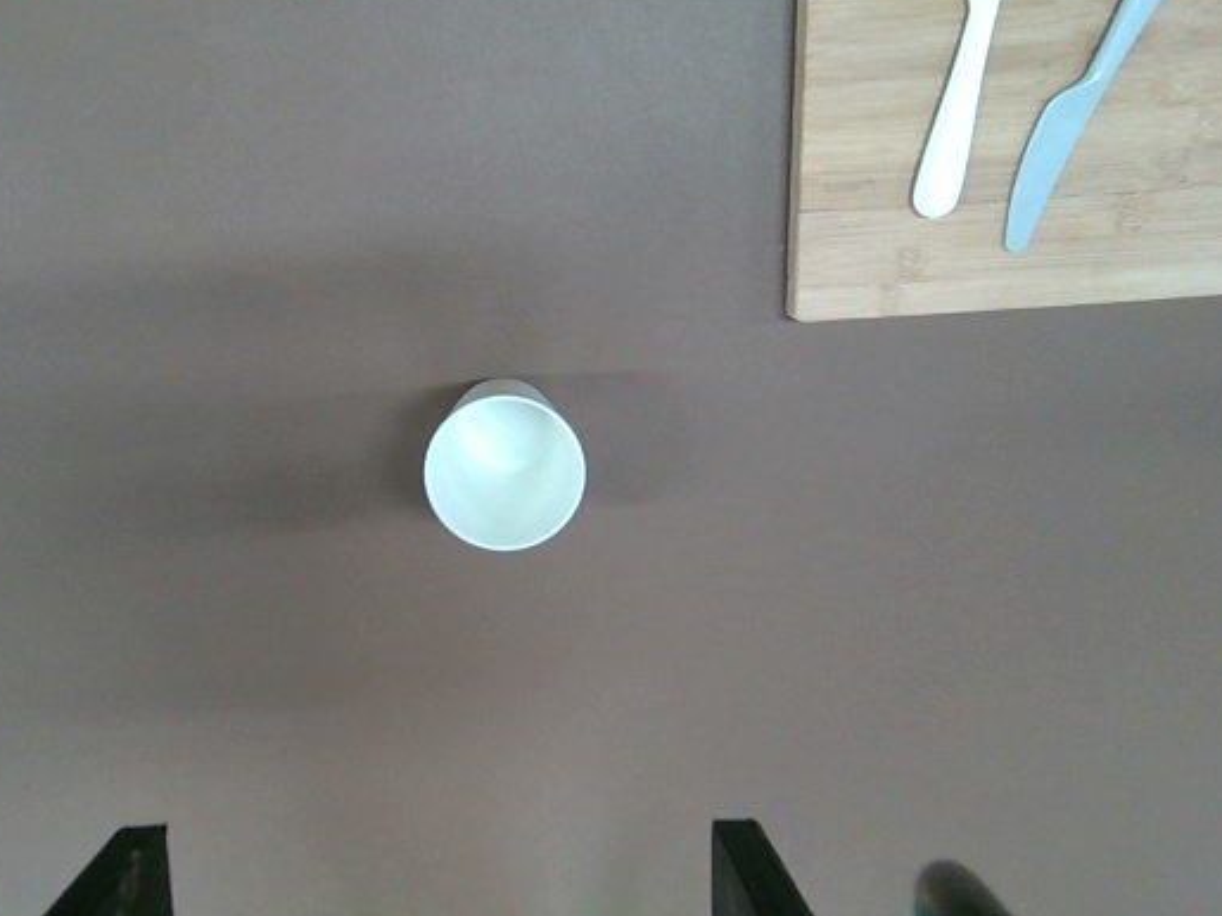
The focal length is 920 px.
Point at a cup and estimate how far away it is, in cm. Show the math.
Pixel: (504, 468)
Edges: (446, 527), (559, 414)
Span in pixels = √((559 - 446)² + (527 - 414)²) = 160 px
Real span ≈ 7.9 cm
Depth = focal length · real span / span in pixels = 920 · 7.9 / 160 = 45.4 cm
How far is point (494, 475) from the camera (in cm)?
48.0
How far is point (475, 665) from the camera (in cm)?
56.3
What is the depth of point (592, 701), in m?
0.573
